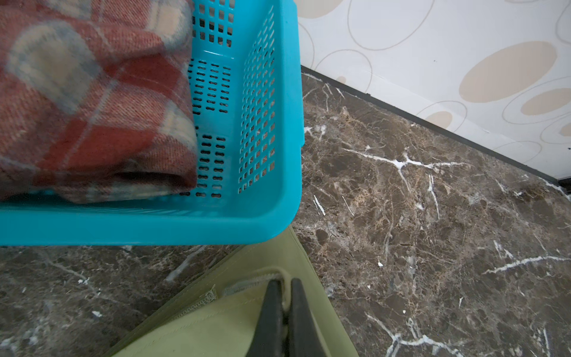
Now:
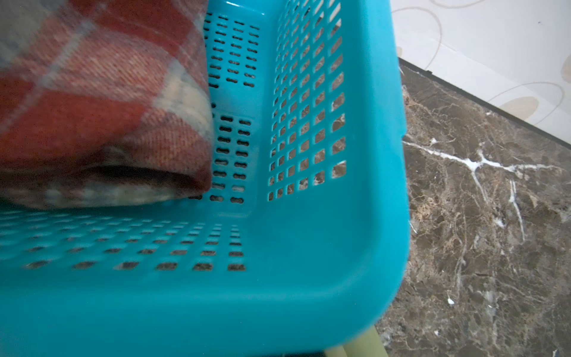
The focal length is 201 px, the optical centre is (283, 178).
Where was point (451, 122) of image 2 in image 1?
[382, 132]
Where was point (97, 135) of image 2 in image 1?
[125, 151]
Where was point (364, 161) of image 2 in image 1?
[280, 159]
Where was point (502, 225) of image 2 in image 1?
[422, 208]
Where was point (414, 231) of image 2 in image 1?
[352, 214]
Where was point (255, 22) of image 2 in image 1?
[227, 64]
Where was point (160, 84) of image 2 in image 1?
[161, 117]
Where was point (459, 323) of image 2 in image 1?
[386, 279]
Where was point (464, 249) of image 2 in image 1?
[391, 226]
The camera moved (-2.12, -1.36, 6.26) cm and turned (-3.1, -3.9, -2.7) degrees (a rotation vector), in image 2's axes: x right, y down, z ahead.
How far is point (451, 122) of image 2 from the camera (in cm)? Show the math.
Same point in image 1: (382, 132)
Lens distortion: small
With the camera's turn undone = (382, 132) rotated by (3.1, 3.9, 2.7) degrees = (404, 124)
Shift in x = 404 - 451 = -47 px
Pixels from centre = 404 - 283 = 121 px
Depth = (focal length * move right - pixels from centre * move ahead) / shift = (201 * (-2.12) - 121 * 6.26) / (-47) = (-426.12 - 757.46) / (-47) = -1183.58 / (-47) = 25.2 cm
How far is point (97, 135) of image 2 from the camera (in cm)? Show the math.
Same point in image 1: (125, 151)
Lens distortion: small
With the camera's turn undone = (125, 151) rotated by (3.1, 3.9, 2.7) degrees = (146, 135)
Shift in x = 146 - 97 = 49 px
Pixels from centre = 146 - 283 = -137 px
Depth = (focal length * move right - pixels from centre * move ahead) / shift = (201 * (-2.12) - (-137) * 6.26) / 49 = (-426.12 - (-857.62)) / 49 = 431.5 / 49 = 8.8 cm
